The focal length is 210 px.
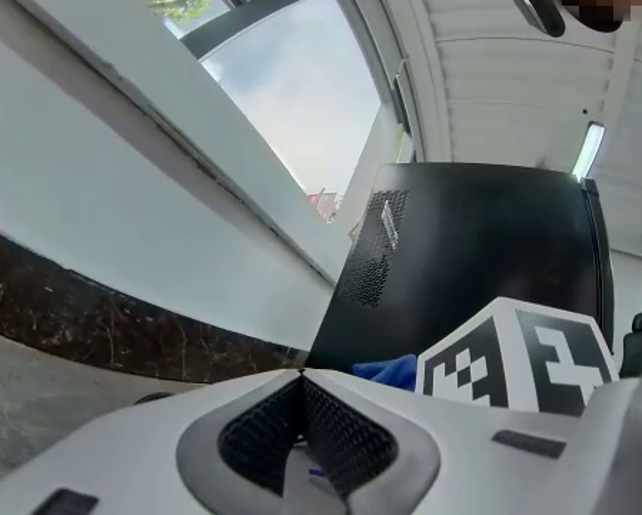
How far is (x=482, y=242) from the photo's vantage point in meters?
0.252

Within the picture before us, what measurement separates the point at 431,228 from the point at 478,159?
3202 millimetres

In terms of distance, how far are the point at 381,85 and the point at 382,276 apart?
180.0 centimetres

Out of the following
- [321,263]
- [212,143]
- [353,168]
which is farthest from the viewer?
[353,168]

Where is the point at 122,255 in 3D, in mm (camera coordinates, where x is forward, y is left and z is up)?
(192, 229, 5)

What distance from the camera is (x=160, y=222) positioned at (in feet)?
0.752

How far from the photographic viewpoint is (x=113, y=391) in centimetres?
17.1

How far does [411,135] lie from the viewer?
6.588 feet

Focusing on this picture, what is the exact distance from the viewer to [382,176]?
1.240ft

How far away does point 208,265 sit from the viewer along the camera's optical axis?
0.958 feet

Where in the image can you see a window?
[275, 90]

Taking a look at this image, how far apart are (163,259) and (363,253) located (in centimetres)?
28.1

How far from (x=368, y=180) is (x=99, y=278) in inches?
66.21

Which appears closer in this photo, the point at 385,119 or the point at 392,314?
the point at 392,314

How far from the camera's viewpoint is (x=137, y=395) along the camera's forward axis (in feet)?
0.650

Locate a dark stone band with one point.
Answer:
(17, 291)

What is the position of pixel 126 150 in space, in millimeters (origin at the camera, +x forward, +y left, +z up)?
(177, 219, 127)

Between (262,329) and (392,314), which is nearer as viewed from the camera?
(392,314)

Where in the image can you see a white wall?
[60, 190]

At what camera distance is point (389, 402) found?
0.073 m
